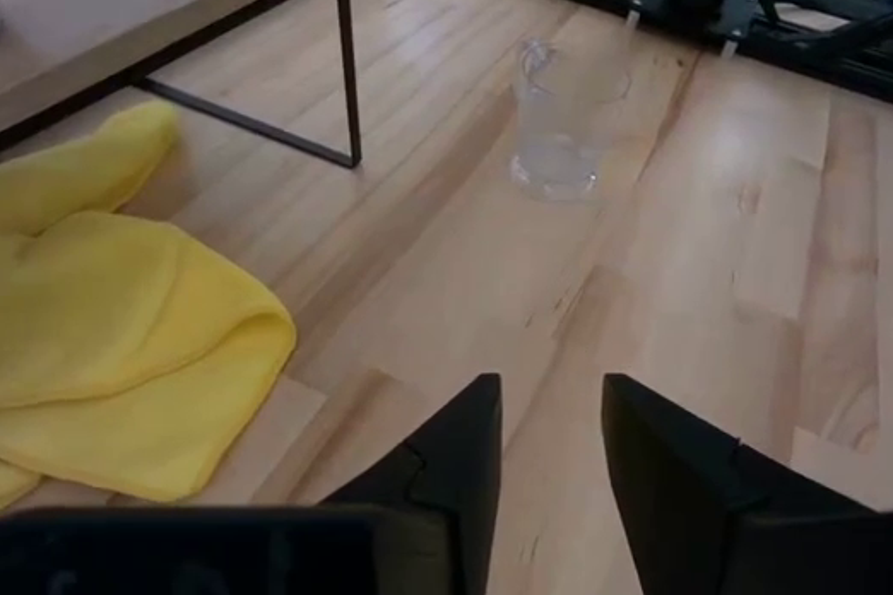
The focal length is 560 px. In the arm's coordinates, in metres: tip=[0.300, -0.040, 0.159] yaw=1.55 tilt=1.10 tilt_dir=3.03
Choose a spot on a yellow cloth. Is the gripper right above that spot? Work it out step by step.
Yellow cloth: pixel (124, 337)
Where the gripper would land: below the image
Error right in the image: about -0.174 m
Error up in the image: about 0.108 m
Image right, in the arm's axes = (cos(yaw), sin(yaw)) = (cos(1.55), sin(1.55)) = (0.021, 1.000)
Image up, in the arm's axes = (-sin(yaw), cos(yaw)) = (-1.000, 0.021)
Move = error right * image right + error up * image up = -0.174 * (0.021, 1.000) + 0.108 * (-1.000, 0.021) = (-0.112, -0.172) m
New position = tip + move = (0.300, -0.040) + (-0.112, -0.172) = (0.188, -0.212) m
Distance to move = sqrt((-0.112)^2 + (-0.172)^2) = 0.205 m
Lined up (within 0.02 m)? 0.205 >= 0.02, so no
